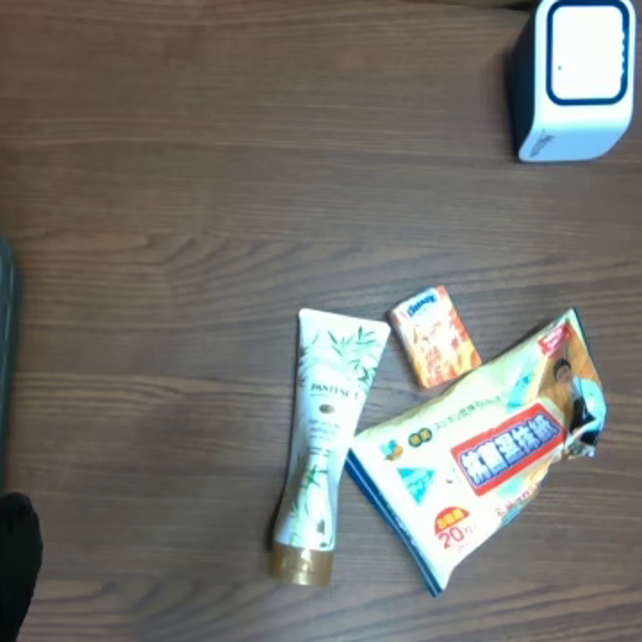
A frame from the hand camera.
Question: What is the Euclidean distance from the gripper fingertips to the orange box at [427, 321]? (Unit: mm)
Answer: I'd put it at 398 mm.

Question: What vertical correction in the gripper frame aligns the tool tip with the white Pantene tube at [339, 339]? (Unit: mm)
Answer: It's 152 mm down in the gripper's frame.

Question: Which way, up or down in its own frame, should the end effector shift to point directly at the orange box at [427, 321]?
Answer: It's down.

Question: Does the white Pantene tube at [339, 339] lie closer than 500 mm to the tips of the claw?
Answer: Yes.

